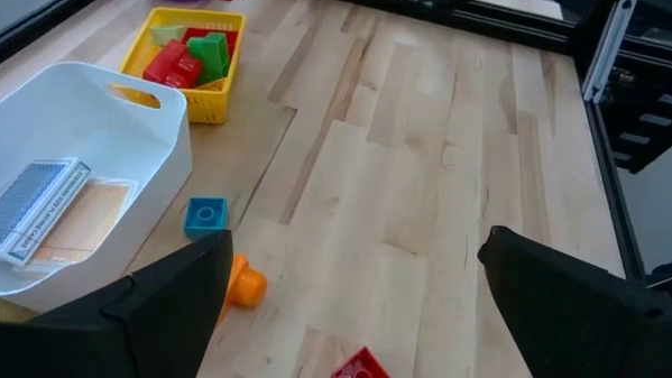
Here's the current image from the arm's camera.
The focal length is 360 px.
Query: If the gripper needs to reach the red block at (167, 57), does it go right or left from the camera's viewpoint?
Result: left
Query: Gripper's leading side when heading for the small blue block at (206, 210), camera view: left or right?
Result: left
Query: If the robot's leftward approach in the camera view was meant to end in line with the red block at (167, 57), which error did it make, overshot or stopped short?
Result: stopped short
